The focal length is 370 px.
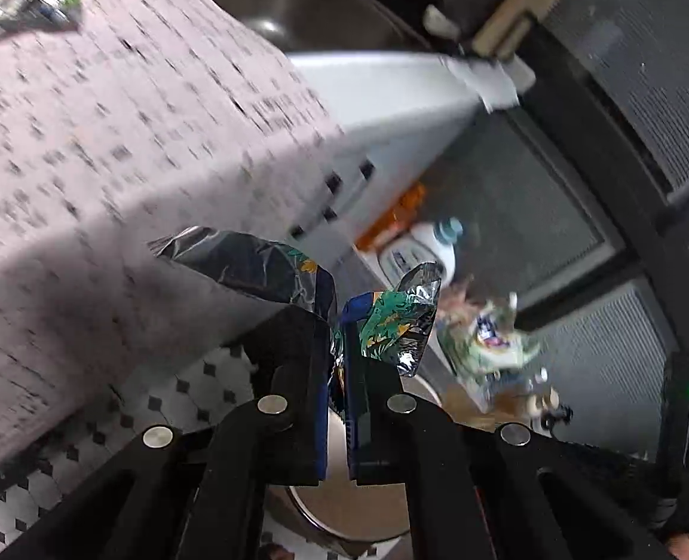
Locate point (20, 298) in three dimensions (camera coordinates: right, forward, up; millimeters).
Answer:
(-173, 141, -16)

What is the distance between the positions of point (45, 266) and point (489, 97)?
1.912ft

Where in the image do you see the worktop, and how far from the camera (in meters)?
(52, 193), 0.139 meters

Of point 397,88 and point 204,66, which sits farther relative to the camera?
point 397,88

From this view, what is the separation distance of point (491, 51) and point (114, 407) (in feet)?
3.84

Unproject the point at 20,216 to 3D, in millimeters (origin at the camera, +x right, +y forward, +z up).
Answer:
(-158, 125, 26)

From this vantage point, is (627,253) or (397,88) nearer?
(397,88)

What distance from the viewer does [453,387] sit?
0.97 meters

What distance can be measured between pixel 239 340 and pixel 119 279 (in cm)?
92.1

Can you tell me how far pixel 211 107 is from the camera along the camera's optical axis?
0.690ft

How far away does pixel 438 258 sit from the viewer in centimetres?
84.2

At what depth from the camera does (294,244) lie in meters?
0.53

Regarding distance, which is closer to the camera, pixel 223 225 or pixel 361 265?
pixel 223 225

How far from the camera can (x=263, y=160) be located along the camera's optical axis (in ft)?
0.73

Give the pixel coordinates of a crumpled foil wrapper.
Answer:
[392, 321]

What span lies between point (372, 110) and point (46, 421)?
0.47 m

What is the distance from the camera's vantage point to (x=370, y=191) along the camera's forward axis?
56.4cm

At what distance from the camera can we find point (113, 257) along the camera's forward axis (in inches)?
7.28

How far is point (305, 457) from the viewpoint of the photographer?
72mm
